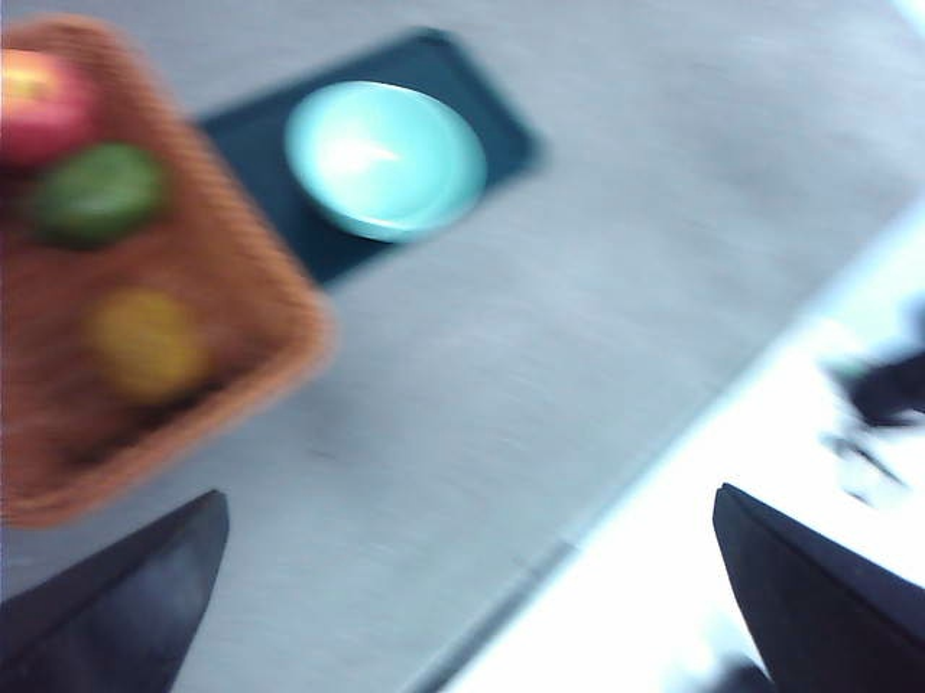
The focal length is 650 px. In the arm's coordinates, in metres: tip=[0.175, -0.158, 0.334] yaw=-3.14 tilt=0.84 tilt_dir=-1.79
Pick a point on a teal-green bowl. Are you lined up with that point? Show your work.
Teal-green bowl: at (390, 162)
Where the gripper would land if lowered vertically: (354, 622)
Gap right in the picture ≈ 0.002 m
Gap up in the picture ≈ 0.333 m
Picture right, in the arm's axes = (cos(yaw), sin(yaw)) = (cos(-3.14), sin(-3.14)) = (-1.000, -0.002)
Picture up, in the arm's axes = (-sin(yaw), cos(yaw)) = (0.002, -1.000)
Move = gap right * picture right + gap up * picture up = 0.002 * (-1.000, -0.002) + 0.333 * (0.002, -1.000) = (-0.001, -0.333) m
New position = tip + move = (0.175, -0.158) + (-0.001, -0.333) = (0.174, -0.491) m
Distance to move = sqrt((-0.001)^2 + (-0.333)^2) = 0.333 m
Lined up (within 0.02 m)? 0.333 >= 0.02, so no
